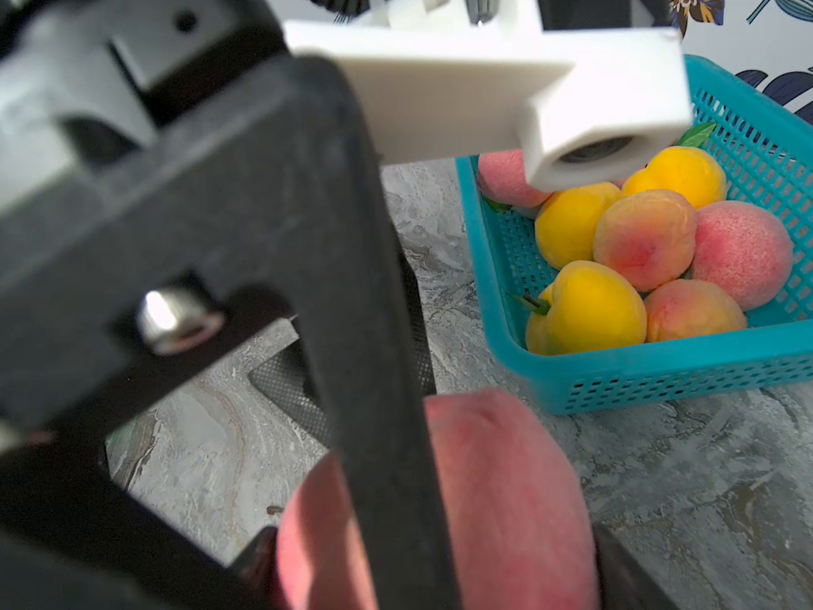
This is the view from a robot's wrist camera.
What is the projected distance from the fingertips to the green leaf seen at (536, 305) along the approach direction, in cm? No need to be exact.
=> The green leaf seen at (536, 305) is 21 cm ahead.
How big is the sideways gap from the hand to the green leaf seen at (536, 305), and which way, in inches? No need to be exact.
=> That's 3 in right.
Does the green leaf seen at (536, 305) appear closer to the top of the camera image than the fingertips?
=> Yes.
